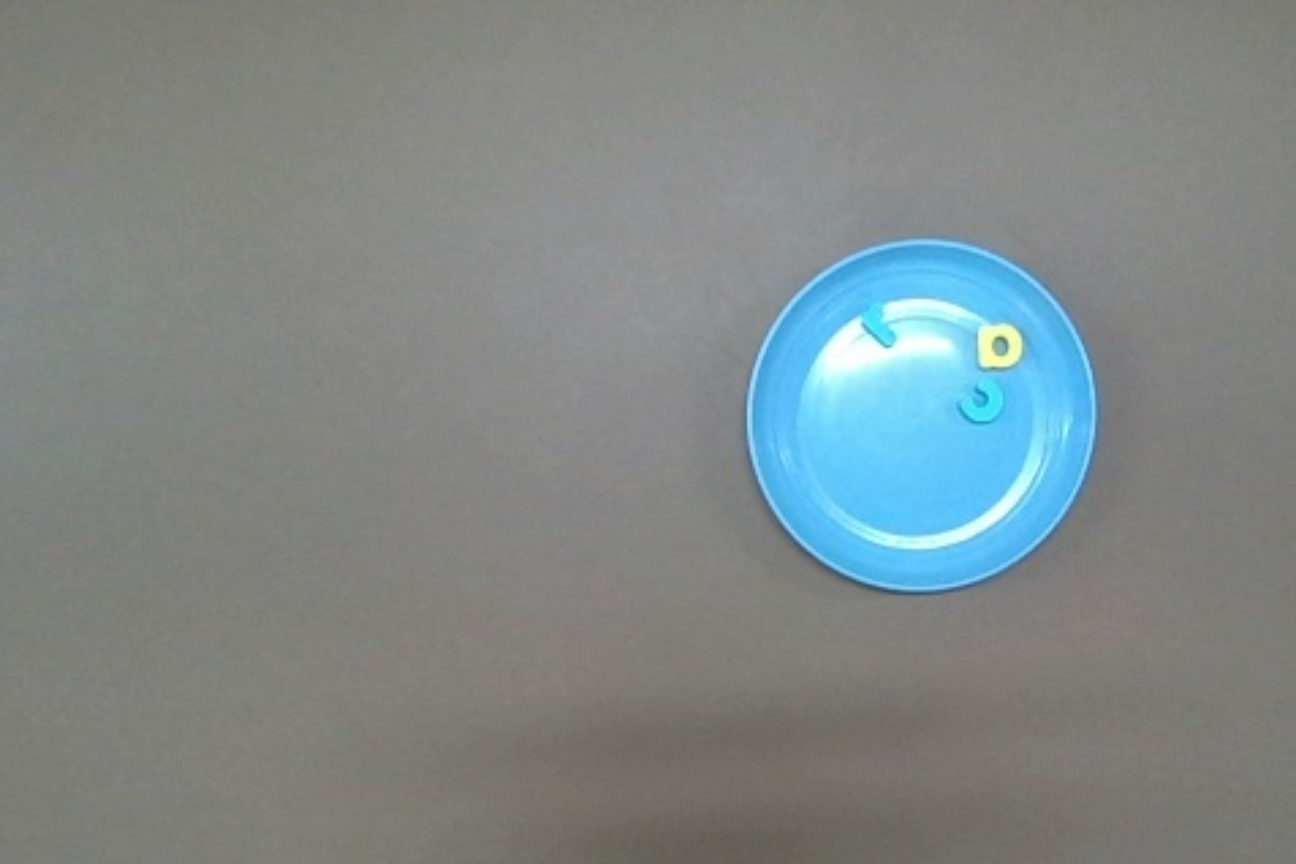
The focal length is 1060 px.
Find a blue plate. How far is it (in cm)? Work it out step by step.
Location: (916, 449)
Edge pixels: (798, 540), (1045, 292)
Apparent span = √((1045 - 798)² + (540 - 292)²) = 350 px
Actual span ≈ 19.8 cm
Depth = focal length · actual span / apparent span = 1060 · 19.8 / 350 = 60.0 cm
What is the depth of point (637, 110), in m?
0.60
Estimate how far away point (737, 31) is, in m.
0.59
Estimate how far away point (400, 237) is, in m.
0.61
